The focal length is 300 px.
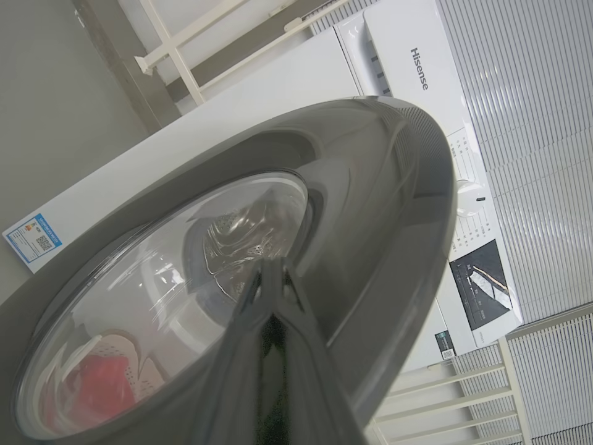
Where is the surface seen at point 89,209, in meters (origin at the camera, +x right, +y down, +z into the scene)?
(-0.336, -0.022, 0.463)

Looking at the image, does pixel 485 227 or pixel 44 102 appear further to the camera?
pixel 44 102

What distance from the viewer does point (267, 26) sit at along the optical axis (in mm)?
1168

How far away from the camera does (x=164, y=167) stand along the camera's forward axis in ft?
1.44

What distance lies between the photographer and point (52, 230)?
1.571 feet

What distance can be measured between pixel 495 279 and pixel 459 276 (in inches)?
2.53

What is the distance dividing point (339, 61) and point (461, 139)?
0.20 metres

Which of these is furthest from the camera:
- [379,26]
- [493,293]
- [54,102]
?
[54,102]

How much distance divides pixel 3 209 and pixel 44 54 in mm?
500

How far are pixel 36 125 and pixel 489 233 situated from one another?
0.99 m

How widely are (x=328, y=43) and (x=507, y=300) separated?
0.52 m

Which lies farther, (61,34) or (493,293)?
(61,34)

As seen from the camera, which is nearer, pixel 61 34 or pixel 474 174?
pixel 474 174

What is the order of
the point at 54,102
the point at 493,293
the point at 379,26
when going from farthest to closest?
the point at 54,102
the point at 493,293
the point at 379,26

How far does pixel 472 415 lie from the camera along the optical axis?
1900mm

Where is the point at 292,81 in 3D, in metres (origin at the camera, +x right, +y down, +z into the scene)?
(-0.005, -0.183, 0.399)

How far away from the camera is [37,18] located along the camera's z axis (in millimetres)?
770

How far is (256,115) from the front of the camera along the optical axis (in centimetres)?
41.3

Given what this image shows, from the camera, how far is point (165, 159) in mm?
434

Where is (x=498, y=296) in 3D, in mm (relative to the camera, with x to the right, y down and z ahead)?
(356, 131, 544)

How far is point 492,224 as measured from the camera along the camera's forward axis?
49.9cm

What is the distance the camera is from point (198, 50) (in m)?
1.19

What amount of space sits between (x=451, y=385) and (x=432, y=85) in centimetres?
198.2
